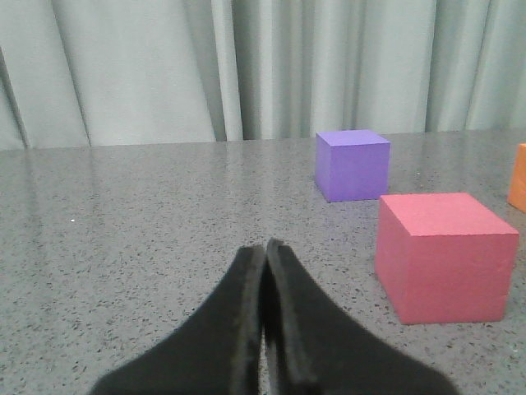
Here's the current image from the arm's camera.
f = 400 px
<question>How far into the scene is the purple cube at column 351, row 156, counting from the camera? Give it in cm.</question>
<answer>39.7 cm.</answer>
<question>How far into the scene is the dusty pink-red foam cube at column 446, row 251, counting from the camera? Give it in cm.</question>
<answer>22.4 cm.</answer>
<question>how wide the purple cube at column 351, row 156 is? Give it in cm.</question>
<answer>7.8 cm.</answer>
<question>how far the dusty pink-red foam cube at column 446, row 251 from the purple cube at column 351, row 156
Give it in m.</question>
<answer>0.185 m.</answer>
